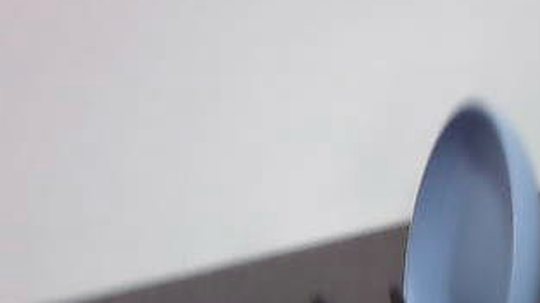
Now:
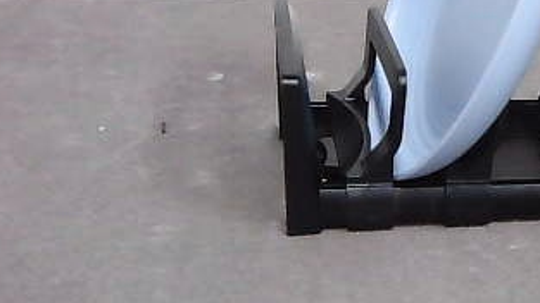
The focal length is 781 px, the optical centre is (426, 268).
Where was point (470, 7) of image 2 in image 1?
[473, 271]
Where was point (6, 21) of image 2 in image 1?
out of view
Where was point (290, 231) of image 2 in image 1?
out of view
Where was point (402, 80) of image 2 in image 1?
out of view
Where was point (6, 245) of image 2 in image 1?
out of view
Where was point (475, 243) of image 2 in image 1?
out of view
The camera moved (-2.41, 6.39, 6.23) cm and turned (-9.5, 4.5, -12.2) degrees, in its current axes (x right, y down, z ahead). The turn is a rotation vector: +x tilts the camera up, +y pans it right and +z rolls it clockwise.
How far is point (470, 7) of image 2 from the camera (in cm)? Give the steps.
Match in image 1: (473, 271)
Lens distortion: small
Without the rotation = (473, 271) rotated by (9.5, -4.5, 12.2) degrees = (424, 145)
Parallax in y = 145 - 7 = 138 px
Pixels from centre = 145 - 268 = -123 px
Depth = (focal length × move down - pixels from centre × move ahead) / parallax = (781 × 6.39 - (-123) × 6.23) / 138 = (4990.59 - (-766.29)) / 138 = 5756.88 / 138 = 41.7 cm
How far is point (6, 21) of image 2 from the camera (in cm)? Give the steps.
Match in image 1: out of view, so can't triangulate
Depth ≈ 58.7 cm
